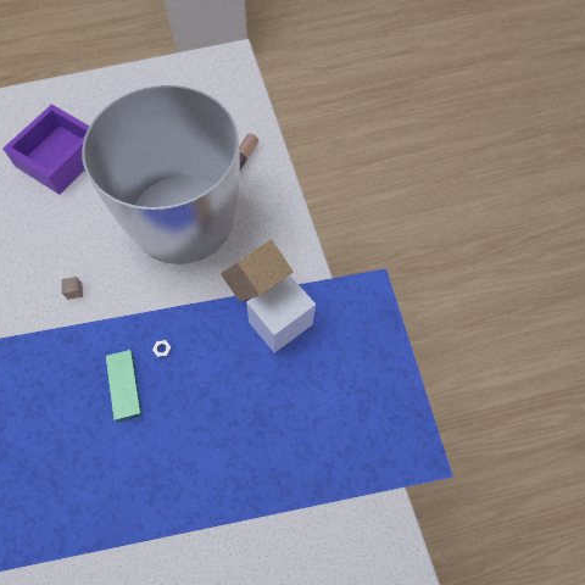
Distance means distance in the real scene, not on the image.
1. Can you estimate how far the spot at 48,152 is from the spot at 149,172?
0.169 metres
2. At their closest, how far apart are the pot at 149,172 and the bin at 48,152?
0.092 metres
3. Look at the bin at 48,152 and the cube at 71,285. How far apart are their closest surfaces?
0.149 metres
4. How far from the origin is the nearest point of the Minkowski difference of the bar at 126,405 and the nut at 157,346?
0.026 metres
